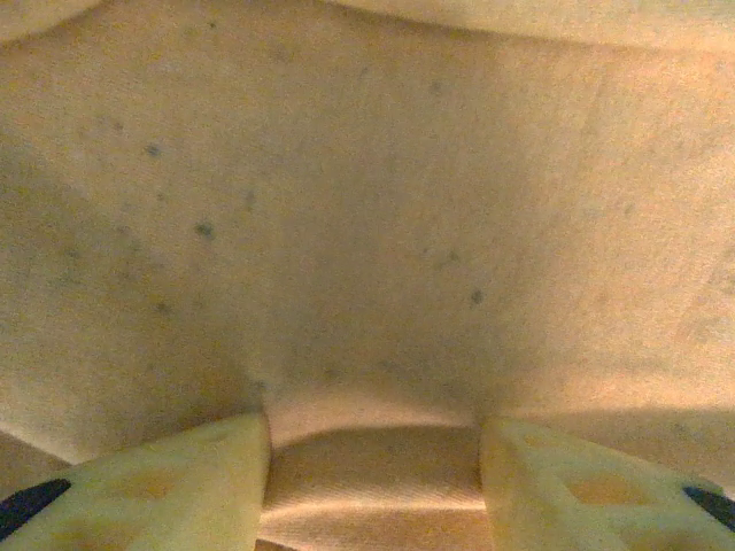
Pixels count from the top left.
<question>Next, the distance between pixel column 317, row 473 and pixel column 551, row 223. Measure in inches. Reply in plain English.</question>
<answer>Taking depth into account, pixel column 317, row 473 and pixel column 551, row 223 are 2.8 in apart.</answer>
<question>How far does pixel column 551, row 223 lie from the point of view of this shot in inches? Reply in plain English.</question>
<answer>The distance between the lens and pixel column 551, row 223 is 3.5 in.</answer>
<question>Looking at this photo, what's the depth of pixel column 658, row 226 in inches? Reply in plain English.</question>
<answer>Along the camera's viewing axis, pixel column 658, row 226 is 3.6 in out.</answer>
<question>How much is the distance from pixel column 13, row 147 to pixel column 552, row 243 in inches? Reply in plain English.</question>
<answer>In the real scene, pixel column 13, row 147 and pixel column 552, row 243 are separated by 4.0 in, point to point.</answer>
